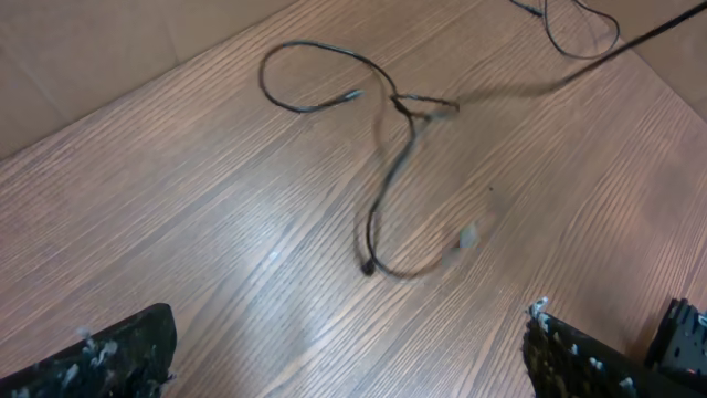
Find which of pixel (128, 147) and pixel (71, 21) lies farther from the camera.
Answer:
Pixel (128, 147).
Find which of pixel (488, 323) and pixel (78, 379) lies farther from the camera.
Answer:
Pixel (488, 323).
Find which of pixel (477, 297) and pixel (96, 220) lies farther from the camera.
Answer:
Pixel (477, 297).
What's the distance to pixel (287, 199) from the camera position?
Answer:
45.6 centimetres.
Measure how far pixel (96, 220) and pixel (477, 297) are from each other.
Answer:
47.2 centimetres.
